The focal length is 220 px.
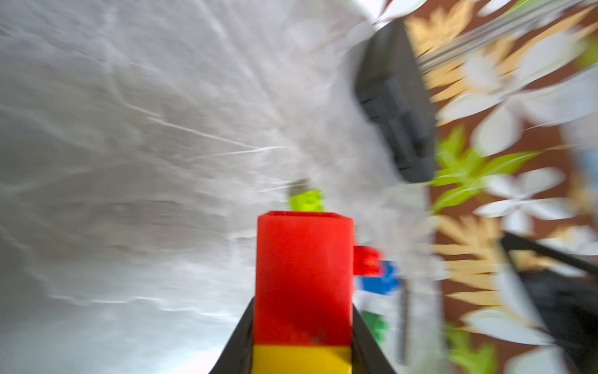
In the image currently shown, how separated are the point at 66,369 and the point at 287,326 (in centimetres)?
12.5

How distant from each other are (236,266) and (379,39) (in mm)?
418

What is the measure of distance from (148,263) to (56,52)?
0.392 ft

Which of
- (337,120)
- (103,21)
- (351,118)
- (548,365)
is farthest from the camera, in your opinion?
(548,365)

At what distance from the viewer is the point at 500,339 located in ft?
1.65

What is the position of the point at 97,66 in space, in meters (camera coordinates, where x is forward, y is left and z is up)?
(0.128, 0.119, 0.067)

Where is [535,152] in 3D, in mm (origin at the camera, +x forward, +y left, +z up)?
(475, -519, 70)

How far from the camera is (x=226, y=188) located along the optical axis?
17.6 cm

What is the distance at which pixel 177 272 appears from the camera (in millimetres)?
144

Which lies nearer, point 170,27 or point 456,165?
point 170,27

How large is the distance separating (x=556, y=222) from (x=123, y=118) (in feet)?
2.37

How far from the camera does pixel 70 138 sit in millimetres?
116

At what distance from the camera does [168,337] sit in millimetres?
137

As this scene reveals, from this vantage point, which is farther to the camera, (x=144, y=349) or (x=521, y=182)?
(x=521, y=182)

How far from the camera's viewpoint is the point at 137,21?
14.5 centimetres

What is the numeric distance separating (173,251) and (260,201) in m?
0.08

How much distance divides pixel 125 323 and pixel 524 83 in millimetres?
774

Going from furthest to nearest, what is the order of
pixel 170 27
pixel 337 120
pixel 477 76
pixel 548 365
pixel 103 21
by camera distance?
pixel 477 76 → pixel 548 365 → pixel 337 120 → pixel 170 27 → pixel 103 21

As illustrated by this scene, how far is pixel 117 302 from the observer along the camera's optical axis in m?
0.12

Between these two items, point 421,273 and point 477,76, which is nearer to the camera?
point 421,273

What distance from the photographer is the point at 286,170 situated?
0.23 meters

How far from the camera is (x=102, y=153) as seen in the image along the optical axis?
0.410 feet

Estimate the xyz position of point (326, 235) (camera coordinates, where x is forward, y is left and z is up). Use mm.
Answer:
(69, -9, -14)
